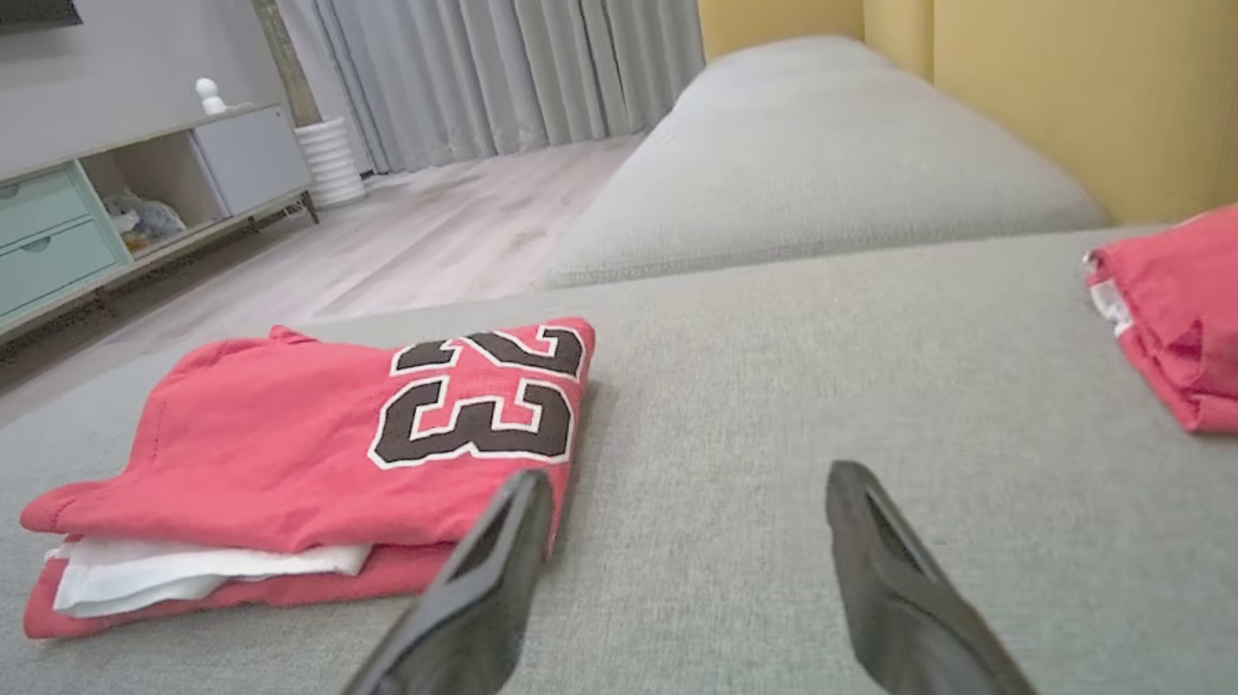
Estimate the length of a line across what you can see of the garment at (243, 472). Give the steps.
True span ≈ 21.2 cm
Edges: (35, 500), (575, 429)
Span in pixels = √((575 - 35)² + (500 - 429)²) = 545 px
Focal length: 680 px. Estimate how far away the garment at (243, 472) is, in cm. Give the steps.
Depth = focal length · true span / span in pixels = 680 · 21.2 / 545 = 26.5 cm
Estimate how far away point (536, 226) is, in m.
2.231
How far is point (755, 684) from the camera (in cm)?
18.6
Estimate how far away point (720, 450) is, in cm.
26.4
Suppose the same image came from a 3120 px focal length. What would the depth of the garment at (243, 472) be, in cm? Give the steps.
Depth = focal length · true span / span in pixels = 3120 · 21.2 / 545 = 121.4 cm
